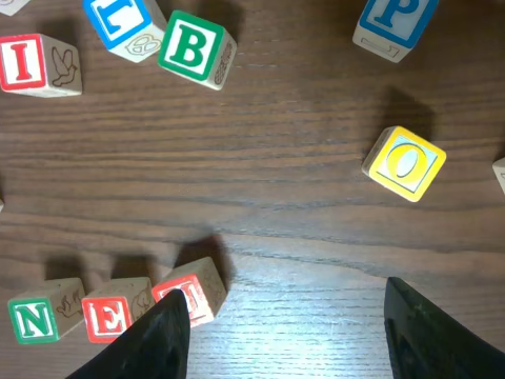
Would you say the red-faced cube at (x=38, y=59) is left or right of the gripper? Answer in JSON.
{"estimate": "left"}
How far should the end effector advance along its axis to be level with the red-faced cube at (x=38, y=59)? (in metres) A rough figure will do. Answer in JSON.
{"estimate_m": 0.13}
